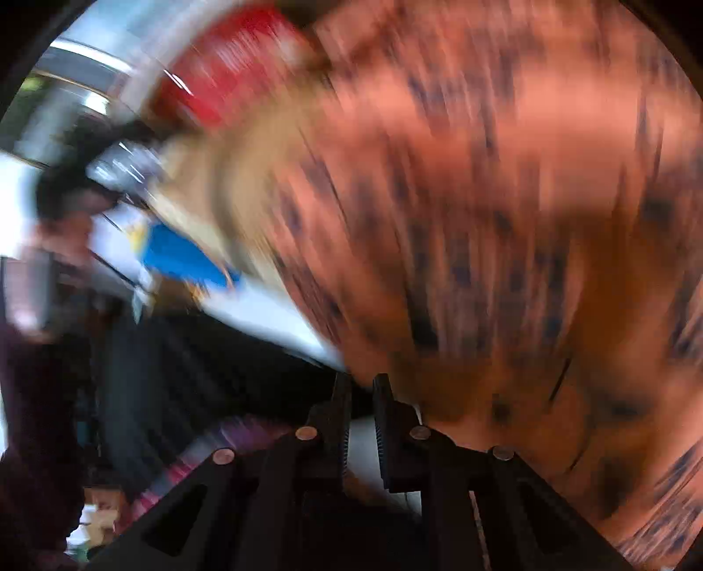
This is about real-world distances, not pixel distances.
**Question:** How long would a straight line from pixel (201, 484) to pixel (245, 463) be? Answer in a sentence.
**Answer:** The segment joining pixel (201, 484) and pixel (245, 463) has a length of 1.7cm.

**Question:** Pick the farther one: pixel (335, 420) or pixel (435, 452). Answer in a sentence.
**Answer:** Of pixel (335, 420) and pixel (435, 452), the camera is farther from pixel (335, 420).

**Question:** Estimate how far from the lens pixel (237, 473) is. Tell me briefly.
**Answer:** The z-distance from the camera to pixel (237, 473) is 6.3cm.

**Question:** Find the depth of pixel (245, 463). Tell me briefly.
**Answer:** The camera sees pixel (245, 463) at a depth of 6.9cm.

